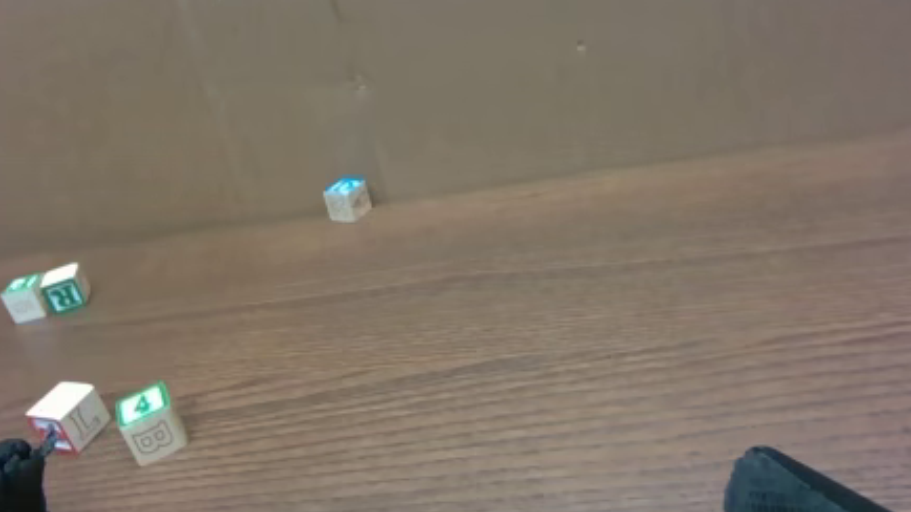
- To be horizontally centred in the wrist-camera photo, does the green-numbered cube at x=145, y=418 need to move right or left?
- Right.
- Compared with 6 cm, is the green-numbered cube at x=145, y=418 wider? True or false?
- False.
